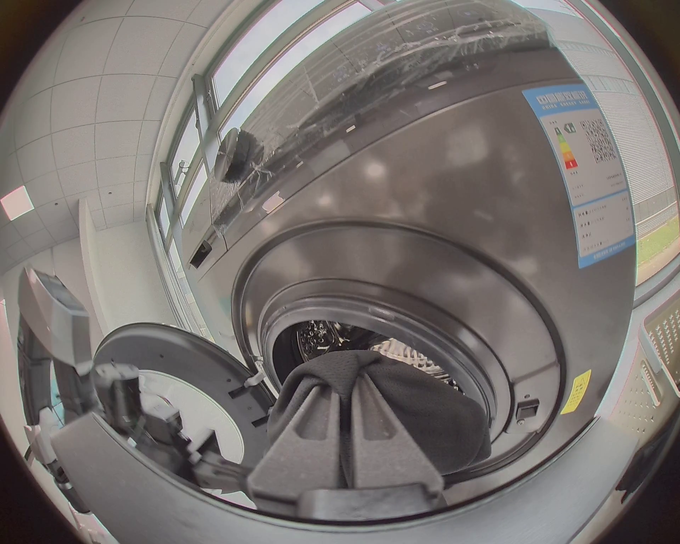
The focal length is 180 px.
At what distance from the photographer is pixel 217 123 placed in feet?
3.563

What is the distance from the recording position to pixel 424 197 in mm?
100

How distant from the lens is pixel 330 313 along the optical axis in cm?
16.6

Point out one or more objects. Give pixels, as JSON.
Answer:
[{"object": "bunched cloth", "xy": [425, 418]}]

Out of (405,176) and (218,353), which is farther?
(218,353)

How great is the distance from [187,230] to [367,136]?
0.367 meters

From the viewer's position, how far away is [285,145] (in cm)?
12.4

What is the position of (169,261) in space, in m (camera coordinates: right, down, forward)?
(-3.047, -0.156, 2.562)

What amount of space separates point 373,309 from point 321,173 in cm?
11.2

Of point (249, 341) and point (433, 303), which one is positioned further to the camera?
point (249, 341)

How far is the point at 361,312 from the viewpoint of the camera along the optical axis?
149 mm

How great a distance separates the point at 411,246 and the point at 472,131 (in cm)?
8.0

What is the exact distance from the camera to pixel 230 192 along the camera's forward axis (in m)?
0.175

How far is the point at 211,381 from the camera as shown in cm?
24.8

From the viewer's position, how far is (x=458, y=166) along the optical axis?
85 millimetres

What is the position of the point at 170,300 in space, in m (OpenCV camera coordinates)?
(-2.959, 0.526, 2.500)

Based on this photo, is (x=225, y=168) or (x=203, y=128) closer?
(x=225, y=168)

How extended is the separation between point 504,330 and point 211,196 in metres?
0.337
